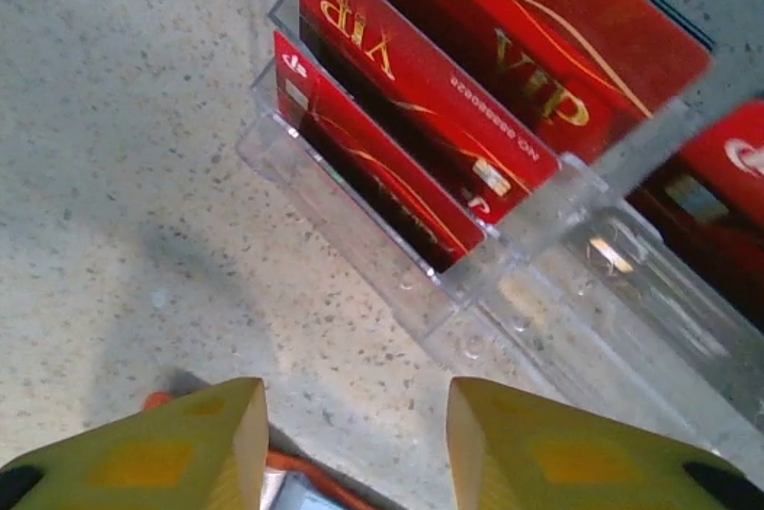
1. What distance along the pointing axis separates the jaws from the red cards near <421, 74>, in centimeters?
7 cm
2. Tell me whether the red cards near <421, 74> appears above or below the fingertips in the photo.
above
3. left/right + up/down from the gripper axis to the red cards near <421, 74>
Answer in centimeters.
right 2 cm, then up 4 cm
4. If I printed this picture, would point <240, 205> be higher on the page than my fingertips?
yes
